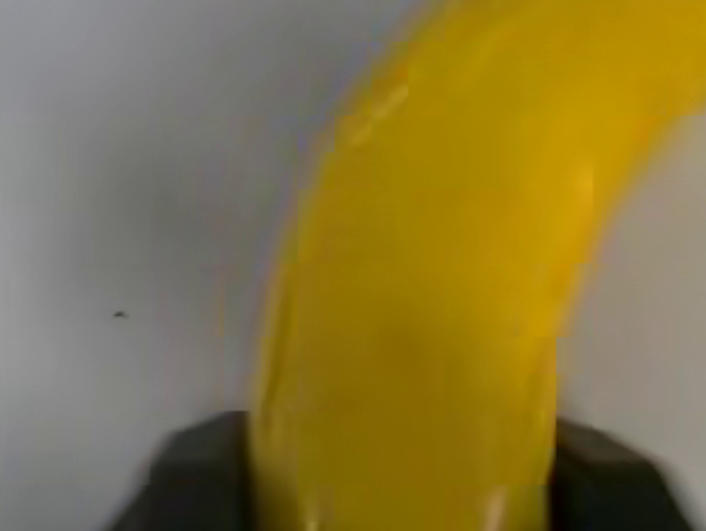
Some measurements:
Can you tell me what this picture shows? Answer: A blurry close-up of a curved yellow object, which looks like a banana, in front of a plain grey surface with dark gripper fingers at the bottom edge.
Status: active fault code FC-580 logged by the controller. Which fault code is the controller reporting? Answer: FC-580
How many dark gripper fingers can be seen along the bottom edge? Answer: There are two dark gripper fingers.
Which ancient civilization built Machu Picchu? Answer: Machu Picchu was built by the Inca in the fifteenth century.
Looking at this photo, what's the depth of the spot at [363, 359]? [m] Tell me briefly. Answer: Close to 0.075 m.
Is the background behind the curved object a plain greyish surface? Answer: Yes, it is.
From the camera's point of view, which is nearer: the banana at [437, 398] or the spot at [74, 266]? Tell me briefly. Answer: The banana at [437, 398] is the nearer one.
